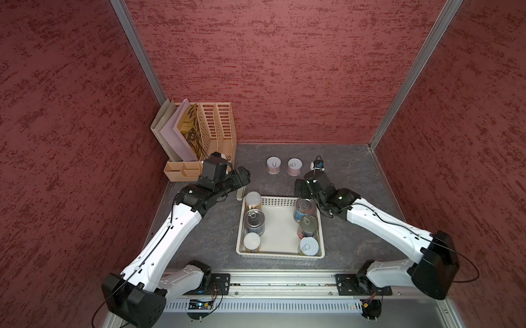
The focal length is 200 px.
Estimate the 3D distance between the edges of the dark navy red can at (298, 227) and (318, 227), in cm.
8.1
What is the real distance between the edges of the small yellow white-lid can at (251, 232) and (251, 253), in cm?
7.9
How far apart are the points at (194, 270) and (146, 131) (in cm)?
64.3
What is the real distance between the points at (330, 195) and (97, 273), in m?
0.798
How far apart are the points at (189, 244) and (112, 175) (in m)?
0.403
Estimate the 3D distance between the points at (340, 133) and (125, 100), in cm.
108.4
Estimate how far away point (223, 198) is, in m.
0.991
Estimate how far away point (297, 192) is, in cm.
74.9
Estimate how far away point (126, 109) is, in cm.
77.5
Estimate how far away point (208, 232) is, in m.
0.883
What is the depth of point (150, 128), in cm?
86.6
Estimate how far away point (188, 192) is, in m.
0.509
